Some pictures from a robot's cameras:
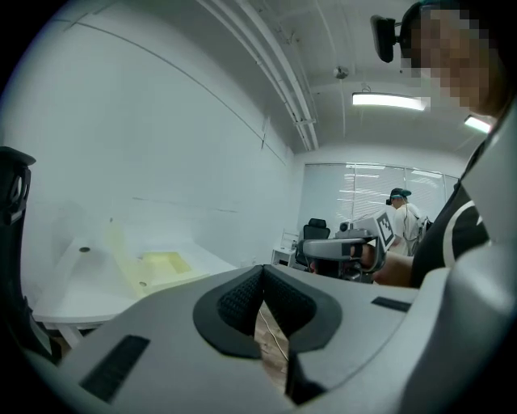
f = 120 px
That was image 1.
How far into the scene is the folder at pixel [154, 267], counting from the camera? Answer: 45 centimetres
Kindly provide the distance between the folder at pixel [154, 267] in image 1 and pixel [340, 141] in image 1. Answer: 341 centimetres
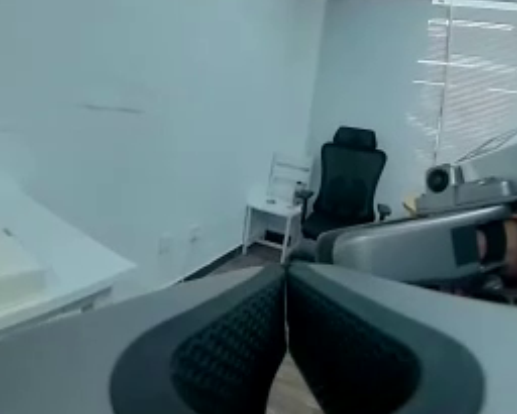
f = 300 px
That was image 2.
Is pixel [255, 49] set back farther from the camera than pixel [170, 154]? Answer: yep
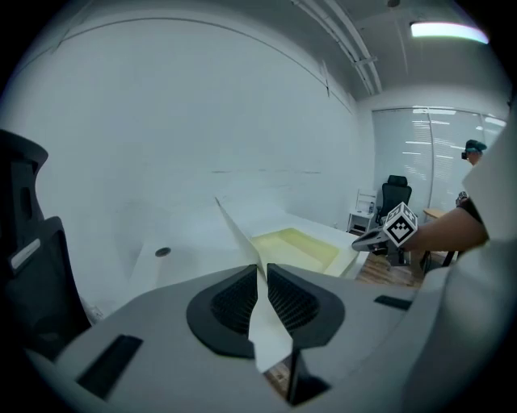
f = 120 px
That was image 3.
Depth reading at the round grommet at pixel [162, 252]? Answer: 41 centimetres
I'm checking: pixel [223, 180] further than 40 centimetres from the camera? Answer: yep
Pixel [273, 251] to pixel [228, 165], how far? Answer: 47 centimetres
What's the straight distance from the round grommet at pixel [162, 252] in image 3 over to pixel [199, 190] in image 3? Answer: 32 centimetres
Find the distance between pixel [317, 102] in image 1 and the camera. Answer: 202 centimetres
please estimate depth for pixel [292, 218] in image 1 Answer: 259 centimetres
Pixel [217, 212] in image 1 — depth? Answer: 116 centimetres
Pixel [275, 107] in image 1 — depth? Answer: 193 centimetres
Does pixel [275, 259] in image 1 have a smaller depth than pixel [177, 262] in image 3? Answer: nope
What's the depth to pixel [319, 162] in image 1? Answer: 244 centimetres
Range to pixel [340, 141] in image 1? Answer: 226 centimetres
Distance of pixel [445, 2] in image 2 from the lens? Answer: 180 centimetres
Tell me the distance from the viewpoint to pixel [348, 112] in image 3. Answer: 136 centimetres
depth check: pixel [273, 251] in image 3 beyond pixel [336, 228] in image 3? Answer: nope
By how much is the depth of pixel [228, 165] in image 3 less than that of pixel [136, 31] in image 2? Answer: 48 centimetres
